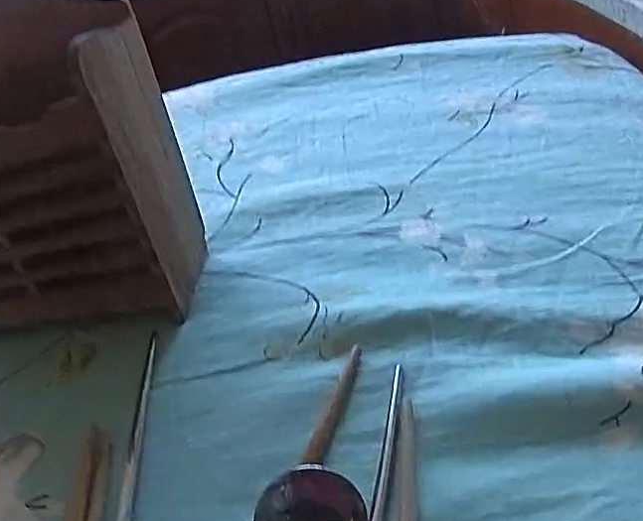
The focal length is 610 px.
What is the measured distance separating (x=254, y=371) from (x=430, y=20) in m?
1.204

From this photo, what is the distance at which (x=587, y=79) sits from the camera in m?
0.446

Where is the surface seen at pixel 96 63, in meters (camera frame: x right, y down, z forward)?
(-0.085, -0.082, 0.223)

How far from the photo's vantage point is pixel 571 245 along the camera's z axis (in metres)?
0.280

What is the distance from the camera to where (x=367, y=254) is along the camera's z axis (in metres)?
0.300

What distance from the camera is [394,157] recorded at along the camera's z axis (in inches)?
14.89

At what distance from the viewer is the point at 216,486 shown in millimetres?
203

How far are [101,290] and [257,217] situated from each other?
4.08 inches

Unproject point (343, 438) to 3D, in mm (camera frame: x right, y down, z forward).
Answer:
(9, 63, 212)

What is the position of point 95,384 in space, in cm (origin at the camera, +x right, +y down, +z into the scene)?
(-10.2, 5.4, 25.9)

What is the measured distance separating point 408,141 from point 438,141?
0.019 m

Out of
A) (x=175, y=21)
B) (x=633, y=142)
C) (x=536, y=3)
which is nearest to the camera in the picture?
(x=633, y=142)

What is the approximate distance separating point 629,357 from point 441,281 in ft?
0.299

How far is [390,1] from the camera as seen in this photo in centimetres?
124.4

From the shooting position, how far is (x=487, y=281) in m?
0.268

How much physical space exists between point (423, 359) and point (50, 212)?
6.72 inches

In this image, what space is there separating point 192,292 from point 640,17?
1.451 feet

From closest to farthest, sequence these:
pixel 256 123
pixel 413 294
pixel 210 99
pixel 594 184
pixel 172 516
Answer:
1. pixel 172 516
2. pixel 413 294
3. pixel 594 184
4. pixel 256 123
5. pixel 210 99

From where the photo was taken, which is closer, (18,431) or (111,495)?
(111,495)

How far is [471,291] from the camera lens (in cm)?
26.3

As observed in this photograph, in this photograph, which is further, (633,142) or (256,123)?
(256,123)

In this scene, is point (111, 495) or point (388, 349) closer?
point (111, 495)

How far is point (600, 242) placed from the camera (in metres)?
0.279
